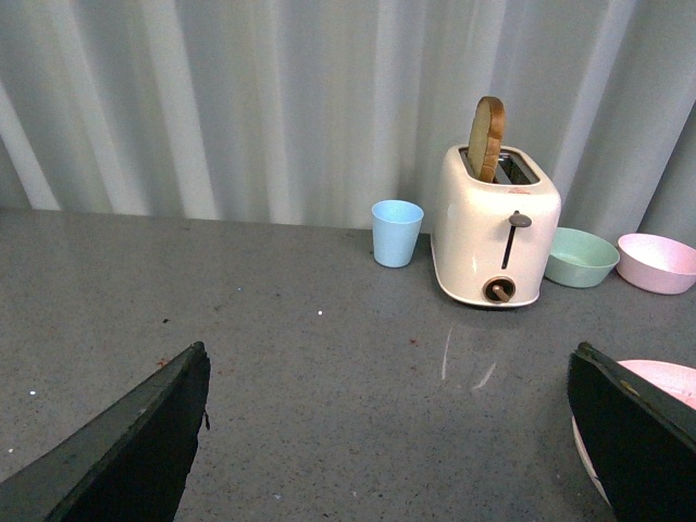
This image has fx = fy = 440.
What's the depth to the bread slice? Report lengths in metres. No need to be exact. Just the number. 0.53
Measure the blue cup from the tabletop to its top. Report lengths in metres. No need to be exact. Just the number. 0.08
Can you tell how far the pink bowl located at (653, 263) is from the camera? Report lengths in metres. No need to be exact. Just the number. 0.69
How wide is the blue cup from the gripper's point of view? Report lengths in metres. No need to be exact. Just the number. 0.07
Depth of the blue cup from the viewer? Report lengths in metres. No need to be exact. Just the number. 0.62
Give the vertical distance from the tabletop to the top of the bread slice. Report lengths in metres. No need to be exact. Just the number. 0.24
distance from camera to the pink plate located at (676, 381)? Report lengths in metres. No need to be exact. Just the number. 0.45
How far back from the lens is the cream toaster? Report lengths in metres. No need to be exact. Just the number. 0.52
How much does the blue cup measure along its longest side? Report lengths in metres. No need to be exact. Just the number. 0.11
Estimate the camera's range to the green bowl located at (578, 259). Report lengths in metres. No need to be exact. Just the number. 0.70
